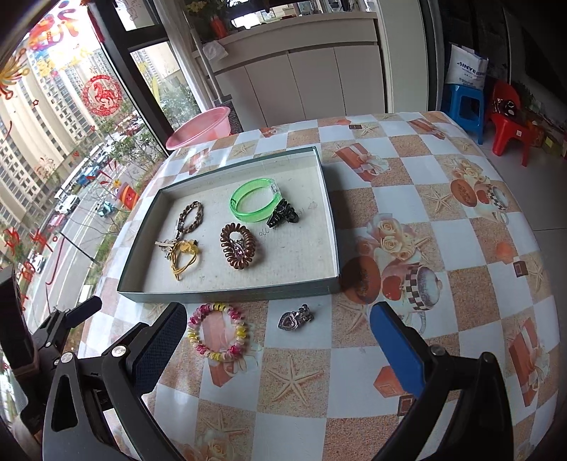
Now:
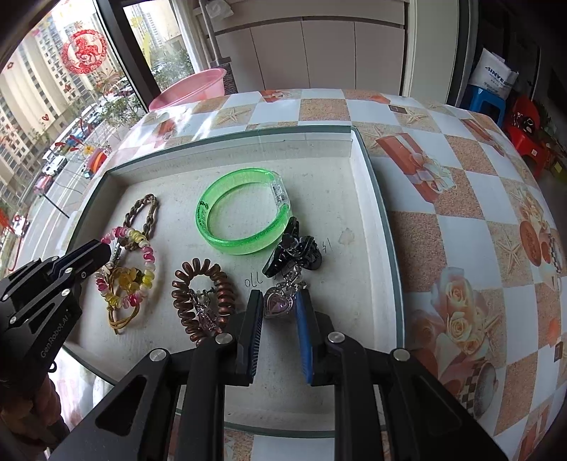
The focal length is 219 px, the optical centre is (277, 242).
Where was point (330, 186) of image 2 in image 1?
[304, 183]
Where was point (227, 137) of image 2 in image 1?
[242, 163]
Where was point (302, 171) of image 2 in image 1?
[288, 178]
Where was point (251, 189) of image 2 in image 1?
[259, 190]
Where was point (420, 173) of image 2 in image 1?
[363, 166]
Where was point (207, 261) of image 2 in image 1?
[238, 224]
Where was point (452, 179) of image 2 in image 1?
[388, 165]
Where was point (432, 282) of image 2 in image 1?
[367, 222]
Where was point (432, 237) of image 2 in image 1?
[367, 199]
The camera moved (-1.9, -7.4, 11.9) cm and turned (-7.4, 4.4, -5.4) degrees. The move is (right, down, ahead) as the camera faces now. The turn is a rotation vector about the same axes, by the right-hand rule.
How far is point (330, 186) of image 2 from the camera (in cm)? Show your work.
In image 1: (304, 183)
Lens distortion: small
With the camera's turn undone = (304, 183) rotated by (7.4, -4.4, 5.4) degrees = (295, 154)
Disparity in x = 295 − 330 = -35 px
Pixels from centre = 295 − 277 = 18 px
Depth = (focal length × move right − pixels from centre × move ahead) ÷ disparity = (219 × (-1.9) − 18 × 11.9) ÷ (-35) = (-416.1 − 214.2) ÷ (-35) = -630.3 ÷ (-35) = 18.0 cm
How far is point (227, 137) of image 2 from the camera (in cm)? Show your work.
In image 1: (242, 163)
Lens distortion: too large to triangulate
Depth ≈ 18.0 cm
